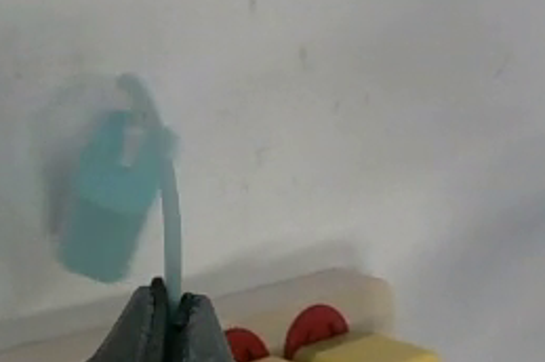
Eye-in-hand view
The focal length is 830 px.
- To centre the teal plug in the frame, would a right or left pan of the camera help?
- left
- If I poke the teal plug on its right side, will it slide toward the centre of the photo?
- no
